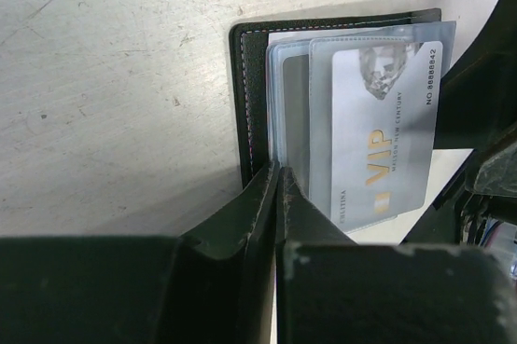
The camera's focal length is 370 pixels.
Query: When the white credit card at [384, 85] is dragged toward the photo's centre, which side of it leads, right or left?
Result: left
Query: Does a leftward nudge carry the white credit card at [384, 85] away from the centre or toward the centre of the image?
Result: toward the centre
